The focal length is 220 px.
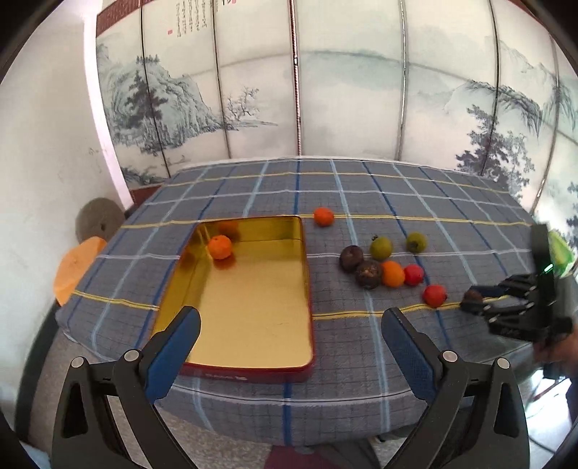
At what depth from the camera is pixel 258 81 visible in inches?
34.08

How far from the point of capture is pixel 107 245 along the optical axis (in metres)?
0.40

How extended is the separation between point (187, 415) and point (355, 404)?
182mm

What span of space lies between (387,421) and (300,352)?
0.13 meters

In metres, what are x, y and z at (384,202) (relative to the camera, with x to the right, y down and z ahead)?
(0.213, -0.094, 0.462)

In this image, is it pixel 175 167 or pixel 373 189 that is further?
pixel 175 167

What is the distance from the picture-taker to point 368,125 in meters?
0.89

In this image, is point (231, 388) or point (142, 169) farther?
point (142, 169)

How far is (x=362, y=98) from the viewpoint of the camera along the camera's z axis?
804 millimetres

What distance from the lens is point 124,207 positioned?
1.52 meters

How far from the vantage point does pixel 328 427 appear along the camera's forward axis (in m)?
0.16

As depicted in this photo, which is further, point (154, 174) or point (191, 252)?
point (154, 174)

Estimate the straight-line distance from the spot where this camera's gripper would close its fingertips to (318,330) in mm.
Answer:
143

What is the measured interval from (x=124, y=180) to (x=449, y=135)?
219.5 centimetres

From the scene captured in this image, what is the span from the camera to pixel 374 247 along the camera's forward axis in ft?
1.05

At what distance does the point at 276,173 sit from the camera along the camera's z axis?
1.996 ft

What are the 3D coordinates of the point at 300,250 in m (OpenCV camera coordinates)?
(0.017, 0.010, 0.356)

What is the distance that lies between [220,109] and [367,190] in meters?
1.04

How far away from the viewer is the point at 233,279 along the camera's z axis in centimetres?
32.0

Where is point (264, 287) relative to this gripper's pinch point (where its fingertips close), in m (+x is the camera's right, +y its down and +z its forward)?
(-0.035, 0.025, 0.177)

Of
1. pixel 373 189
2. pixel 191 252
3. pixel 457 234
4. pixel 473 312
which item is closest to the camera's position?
pixel 473 312

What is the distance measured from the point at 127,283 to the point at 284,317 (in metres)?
0.29

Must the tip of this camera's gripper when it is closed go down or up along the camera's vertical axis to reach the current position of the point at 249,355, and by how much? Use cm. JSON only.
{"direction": "down", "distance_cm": 9.4}

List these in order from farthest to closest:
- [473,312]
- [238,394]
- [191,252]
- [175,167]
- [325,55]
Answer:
1. [175,167]
2. [325,55]
3. [191,252]
4. [473,312]
5. [238,394]

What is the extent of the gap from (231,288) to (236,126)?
1.09 m

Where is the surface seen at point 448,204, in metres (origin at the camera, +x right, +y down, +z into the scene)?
(0.406, -0.102, 0.457)

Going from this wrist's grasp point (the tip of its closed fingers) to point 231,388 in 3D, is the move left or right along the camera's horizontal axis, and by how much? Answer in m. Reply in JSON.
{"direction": "left", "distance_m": 0.064}
